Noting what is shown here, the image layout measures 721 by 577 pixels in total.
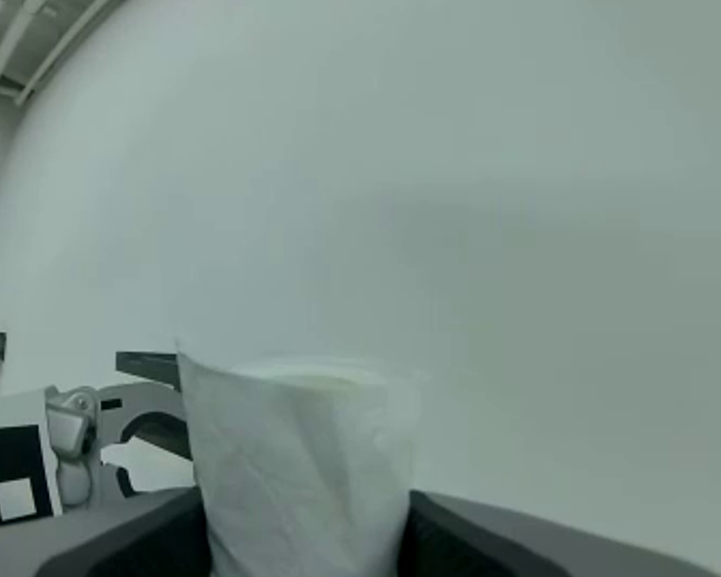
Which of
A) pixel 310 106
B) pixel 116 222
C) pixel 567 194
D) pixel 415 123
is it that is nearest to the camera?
pixel 567 194

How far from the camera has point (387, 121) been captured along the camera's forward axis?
1.122 feet

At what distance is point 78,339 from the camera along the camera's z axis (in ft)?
1.530

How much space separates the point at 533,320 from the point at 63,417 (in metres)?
0.341

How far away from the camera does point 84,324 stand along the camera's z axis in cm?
46.6

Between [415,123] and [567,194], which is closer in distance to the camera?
[567,194]

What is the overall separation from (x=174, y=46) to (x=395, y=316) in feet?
2.528

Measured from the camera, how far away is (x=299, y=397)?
7.4 cm

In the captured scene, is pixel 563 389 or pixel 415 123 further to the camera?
pixel 415 123

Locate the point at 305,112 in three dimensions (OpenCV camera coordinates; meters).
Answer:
(-0.062, -0.222, 0.382)

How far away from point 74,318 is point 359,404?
2.286 feet

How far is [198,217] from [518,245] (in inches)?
15.05

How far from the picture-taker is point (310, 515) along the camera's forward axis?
7.3 centimetres

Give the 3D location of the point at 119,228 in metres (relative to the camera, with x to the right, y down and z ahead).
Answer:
(-0.422, -0.120, 0.478)

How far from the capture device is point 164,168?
46.3cm

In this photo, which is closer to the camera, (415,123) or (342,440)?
(342,440)

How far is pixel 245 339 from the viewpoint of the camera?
339mm

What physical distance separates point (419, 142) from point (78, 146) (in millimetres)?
922

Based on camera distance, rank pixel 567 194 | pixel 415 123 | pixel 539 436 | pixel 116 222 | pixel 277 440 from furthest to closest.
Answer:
1. pixel 116 222
2. pixel 415 123
3. pixel 567 194
4. pixel 539 436
5. pixel 277 440

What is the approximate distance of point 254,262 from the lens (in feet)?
1.173

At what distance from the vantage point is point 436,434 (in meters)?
0.261

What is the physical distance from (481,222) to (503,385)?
0.141m

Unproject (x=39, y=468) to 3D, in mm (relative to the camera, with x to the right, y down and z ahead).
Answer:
(-170, 94, 105)
